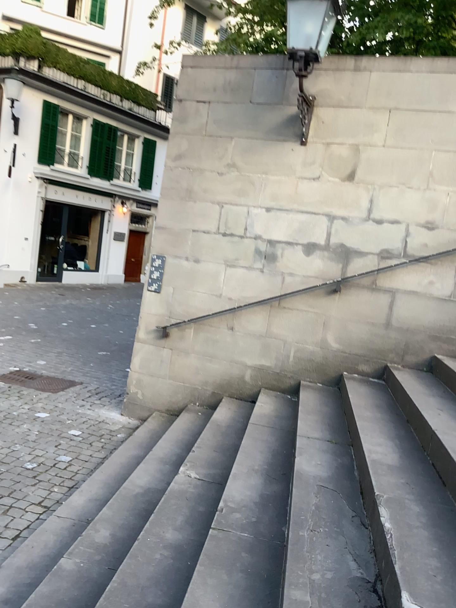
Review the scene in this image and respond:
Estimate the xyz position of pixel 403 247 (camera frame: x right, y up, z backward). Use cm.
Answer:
(143, 41, -411)

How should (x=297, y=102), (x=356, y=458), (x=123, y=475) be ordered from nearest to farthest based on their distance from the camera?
(x=356, y=458), (x=123, y=475), (x=297, y=102)

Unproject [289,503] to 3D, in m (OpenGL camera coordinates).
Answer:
(0.28, -0.91, -2.24)

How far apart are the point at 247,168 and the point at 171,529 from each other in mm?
3148

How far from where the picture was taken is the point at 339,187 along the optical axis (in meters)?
4.28

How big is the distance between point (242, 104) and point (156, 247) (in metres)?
1.52

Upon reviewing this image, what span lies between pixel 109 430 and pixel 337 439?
7.36 ft

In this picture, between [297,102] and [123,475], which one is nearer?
[123,475]

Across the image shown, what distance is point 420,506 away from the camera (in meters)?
2.03

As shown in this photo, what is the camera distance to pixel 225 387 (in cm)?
464

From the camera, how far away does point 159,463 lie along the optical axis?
11.0 feet

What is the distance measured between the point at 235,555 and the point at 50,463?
2.15 metres

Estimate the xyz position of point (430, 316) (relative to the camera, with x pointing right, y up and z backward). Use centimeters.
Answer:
(162, -15, -407)

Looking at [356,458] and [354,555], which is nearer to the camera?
[354,555]

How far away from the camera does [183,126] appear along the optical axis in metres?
4.73

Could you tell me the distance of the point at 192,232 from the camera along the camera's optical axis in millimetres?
4730

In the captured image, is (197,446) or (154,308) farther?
(154,308)

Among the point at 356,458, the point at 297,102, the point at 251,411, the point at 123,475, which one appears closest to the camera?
the point at 356,458

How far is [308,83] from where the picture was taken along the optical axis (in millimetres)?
4375

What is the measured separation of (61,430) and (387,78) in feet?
13.1

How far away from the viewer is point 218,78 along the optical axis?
461 centimetres

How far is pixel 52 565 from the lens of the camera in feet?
7.95

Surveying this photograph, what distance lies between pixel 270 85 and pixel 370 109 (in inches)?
35.3
